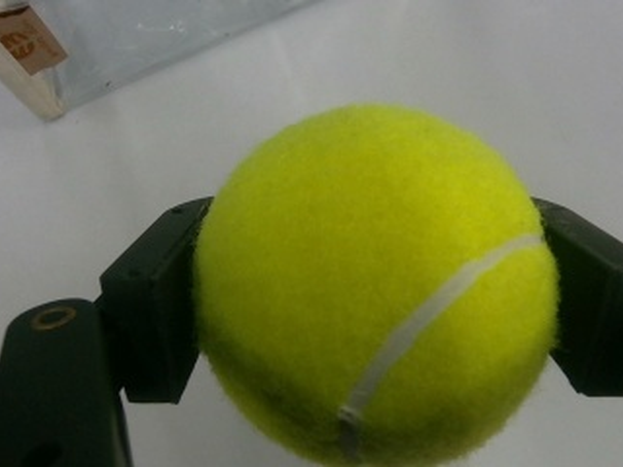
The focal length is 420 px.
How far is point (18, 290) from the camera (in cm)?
20.4
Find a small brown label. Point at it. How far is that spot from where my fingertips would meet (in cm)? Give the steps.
Where the fingertips would meet: at (365, 265), depth ≈ 11.2 cm
Small brown label: at (26, 35), depth ≈ 16.5 cm
Ahead = object depth - fingertip depth = 16.5 - 11.2 = 5.3 cm
Right of the fingertips ≈ -12.9 cm
Down from the fingertips ≈ -8.7 cm
Straight-line distance = sqrt(ahead^2 + right^2 + down^2) = sqrt(5.3^2 + (-12.9)^2 + (-8.7)^2) = 16.4 cm
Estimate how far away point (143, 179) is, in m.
0.21
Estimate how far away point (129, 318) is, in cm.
7.3
